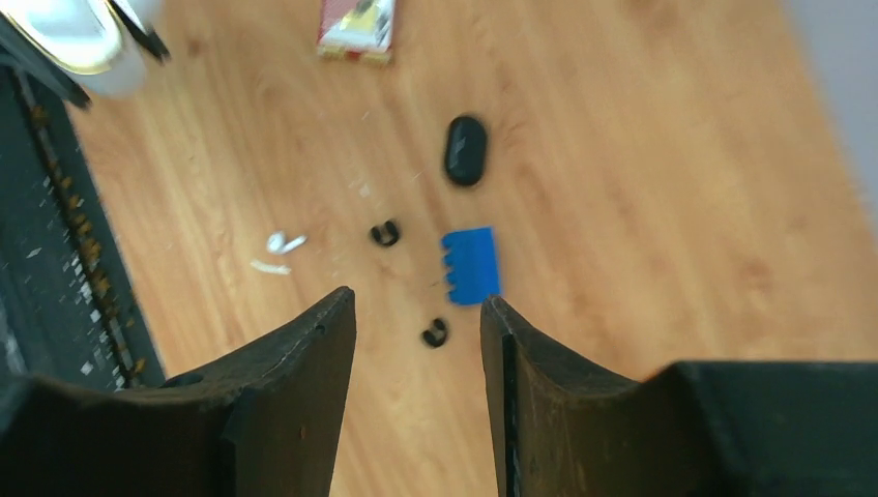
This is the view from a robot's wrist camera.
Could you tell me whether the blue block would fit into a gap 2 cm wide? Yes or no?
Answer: No.
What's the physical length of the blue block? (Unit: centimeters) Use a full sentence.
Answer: The maximum extent of the blue block is roughly 6.3 cm.
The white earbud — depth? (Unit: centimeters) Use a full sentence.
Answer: From the viewpoint of this photo, the white earbud is 38.6 cm away.
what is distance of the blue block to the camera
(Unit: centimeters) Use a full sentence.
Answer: Looking through the camera, the blue block is about 37.9 cm away.
